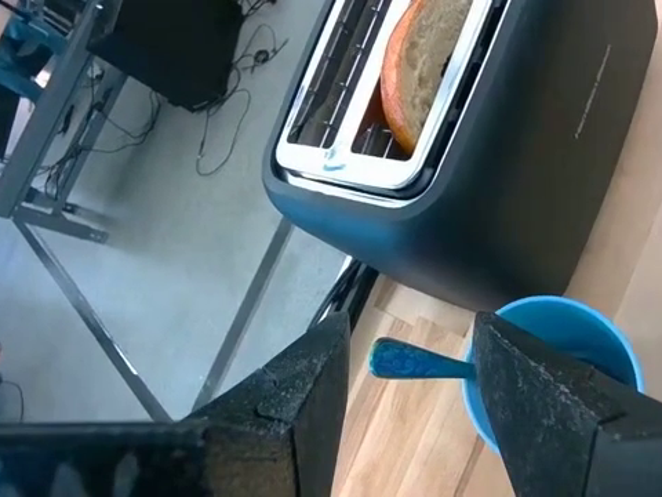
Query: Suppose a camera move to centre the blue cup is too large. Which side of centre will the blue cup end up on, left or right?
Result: Left.
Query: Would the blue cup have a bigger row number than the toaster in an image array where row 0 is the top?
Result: Yes.
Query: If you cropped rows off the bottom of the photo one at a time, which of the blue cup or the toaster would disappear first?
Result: The blue cup.
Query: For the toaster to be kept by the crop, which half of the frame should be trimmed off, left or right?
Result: Left.
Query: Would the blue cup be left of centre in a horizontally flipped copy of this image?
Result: Yes.
